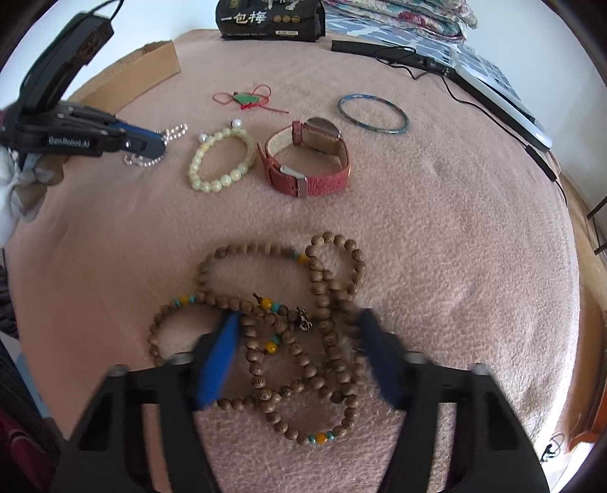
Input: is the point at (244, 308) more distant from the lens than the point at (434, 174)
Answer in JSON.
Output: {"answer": false}
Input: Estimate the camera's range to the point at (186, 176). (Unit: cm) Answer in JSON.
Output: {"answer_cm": 15.3}
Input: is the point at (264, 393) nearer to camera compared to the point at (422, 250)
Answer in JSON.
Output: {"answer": true}
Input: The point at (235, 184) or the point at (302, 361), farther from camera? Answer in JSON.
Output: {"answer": "point at (235, 184)"}
